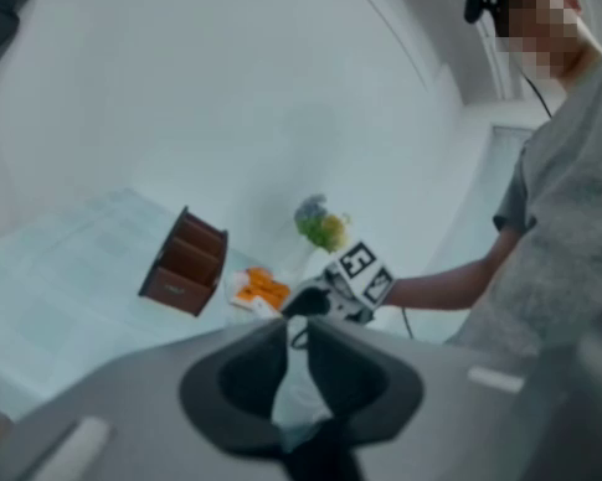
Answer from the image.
nearest to cam (the spot at pixel column 137, row 200|the spot at pixel column 178, row 280): the spot at pixel column 178, row 280
which nearer the spot at pixel column 287, row 273 or the spot at pixel column 399, row 72: the spot at pixel column 287, row 273
measured distance the spot at pixel column 178, row 280 to the spot at pixel column 240, row 98: 601 millimetres
the spot at pixel column 240, row 98 depth: 509 millimetres
the spot at pixel column 428, row 264 camera distance: 898 millimetres
Euclidean the spot at pixel column 287, row 273–the spot at pixel column 166, row 184: 480 millimetres
real distance the spot at pixel column 428, row 264 to the spot at pixel column 399, row 72: 1054 millimetres
